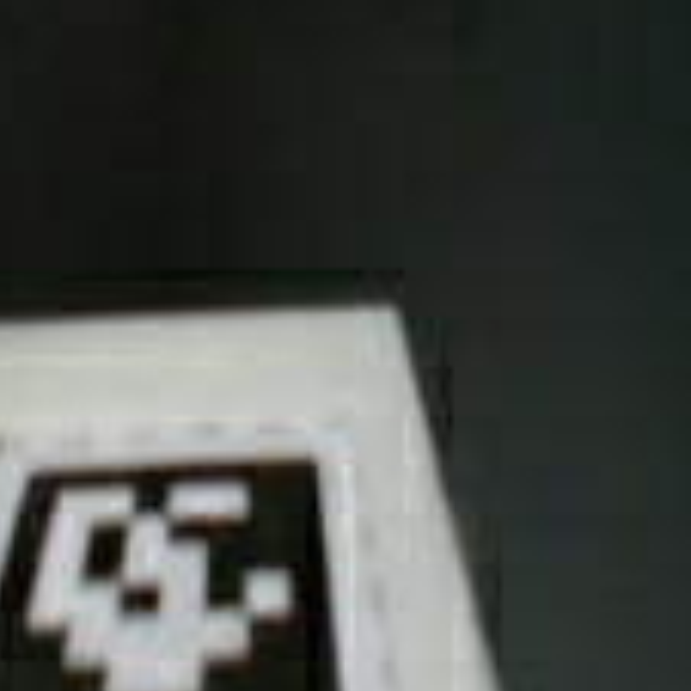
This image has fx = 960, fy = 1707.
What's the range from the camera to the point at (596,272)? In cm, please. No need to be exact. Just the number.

13

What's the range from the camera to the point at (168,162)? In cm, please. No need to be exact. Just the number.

13

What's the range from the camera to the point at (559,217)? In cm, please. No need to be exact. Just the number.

13

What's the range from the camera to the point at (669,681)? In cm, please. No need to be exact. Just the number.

15

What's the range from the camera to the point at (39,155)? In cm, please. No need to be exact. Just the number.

13

